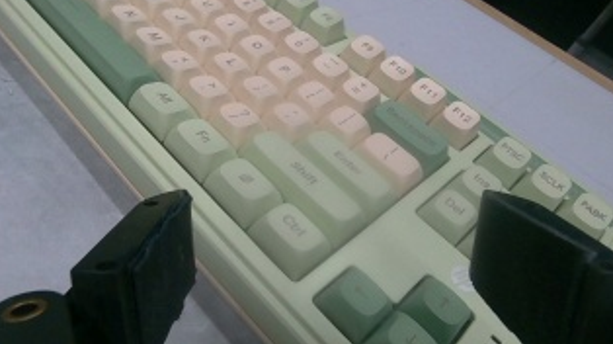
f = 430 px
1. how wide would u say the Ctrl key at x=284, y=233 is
2.2 cm
